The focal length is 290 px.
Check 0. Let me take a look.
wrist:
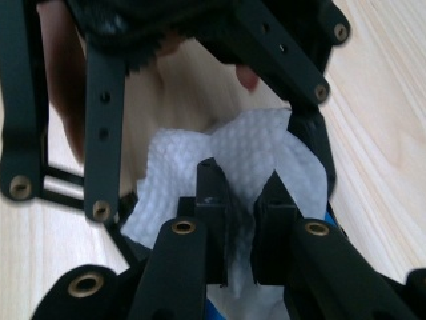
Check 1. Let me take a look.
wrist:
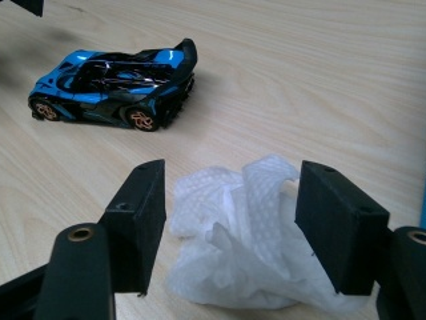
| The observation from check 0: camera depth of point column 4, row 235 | 123 mm. |
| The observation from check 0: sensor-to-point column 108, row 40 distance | 73 mm. |
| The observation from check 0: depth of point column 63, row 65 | 84 mm. |
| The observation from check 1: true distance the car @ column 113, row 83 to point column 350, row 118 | 162 mm. |
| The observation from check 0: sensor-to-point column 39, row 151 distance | 74 mm. |
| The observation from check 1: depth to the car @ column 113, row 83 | 206 mm. |
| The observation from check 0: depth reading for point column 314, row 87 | 106 mm. |
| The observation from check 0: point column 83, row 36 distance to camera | 74 mm. |
